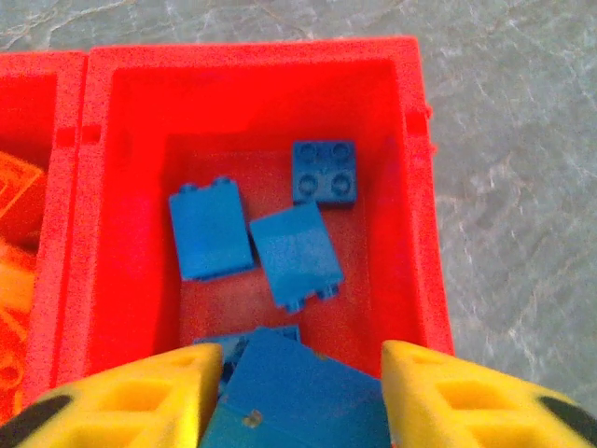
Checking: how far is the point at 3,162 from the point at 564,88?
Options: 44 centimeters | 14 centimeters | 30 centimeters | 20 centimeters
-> 30 centimeters
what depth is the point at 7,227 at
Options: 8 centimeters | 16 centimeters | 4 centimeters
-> 16 centimeters
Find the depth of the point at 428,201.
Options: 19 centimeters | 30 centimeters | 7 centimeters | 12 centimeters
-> 12 centimeters
